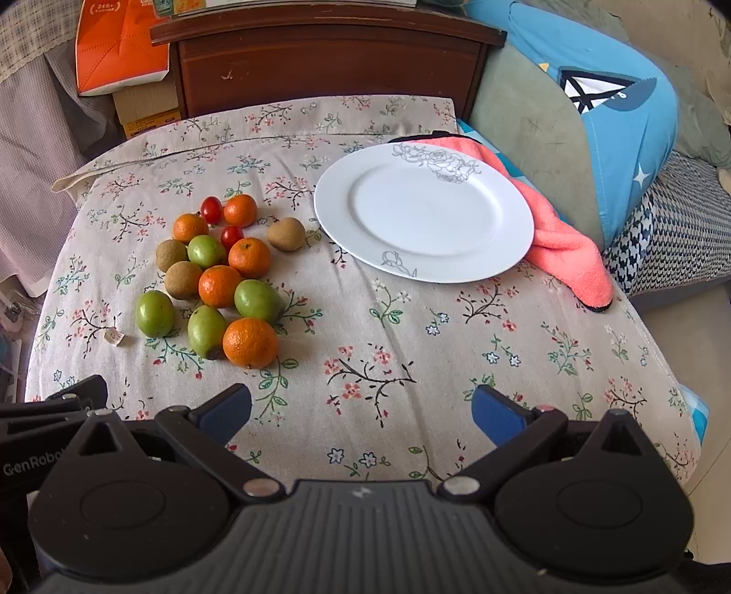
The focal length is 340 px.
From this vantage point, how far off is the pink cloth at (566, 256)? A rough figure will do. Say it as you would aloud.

Twenty-seven centimetres

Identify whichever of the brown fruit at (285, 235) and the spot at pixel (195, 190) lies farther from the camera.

The spot at pixel (195, 190)

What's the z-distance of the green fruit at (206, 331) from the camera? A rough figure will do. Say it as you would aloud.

Nineteen centimetres

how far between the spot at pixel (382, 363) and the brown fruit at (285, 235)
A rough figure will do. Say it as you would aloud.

Twelve centimetres

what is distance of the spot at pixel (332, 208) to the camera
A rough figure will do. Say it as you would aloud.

Twenty-nine centimetres

